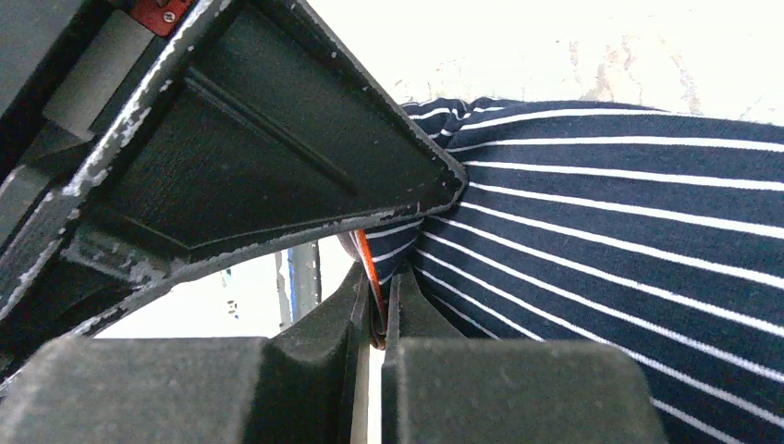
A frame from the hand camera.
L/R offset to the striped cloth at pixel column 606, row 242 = right by 48 mm
